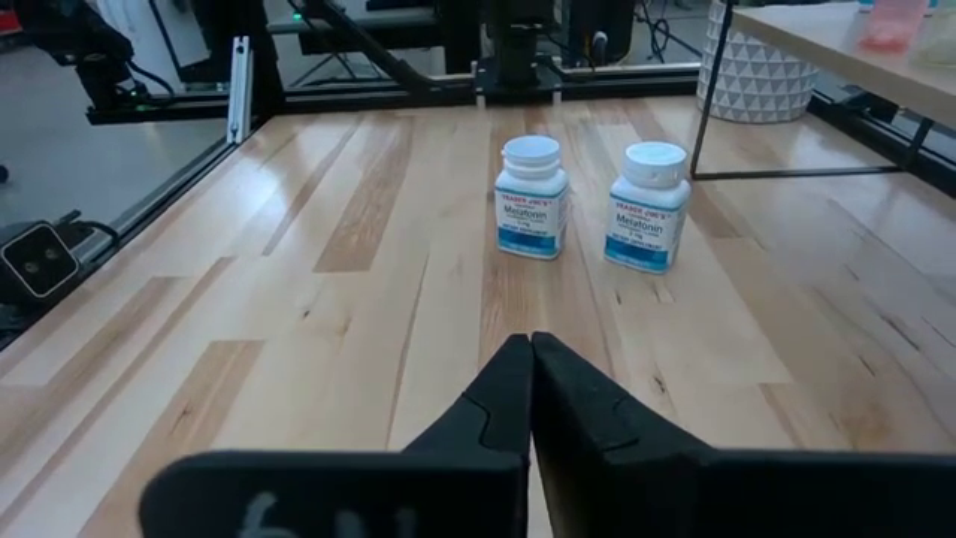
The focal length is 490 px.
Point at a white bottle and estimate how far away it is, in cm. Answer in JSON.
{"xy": [652, 187], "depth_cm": 31.8}
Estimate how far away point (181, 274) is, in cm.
38.0
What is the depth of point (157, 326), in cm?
33.0
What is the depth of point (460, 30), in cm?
116.0
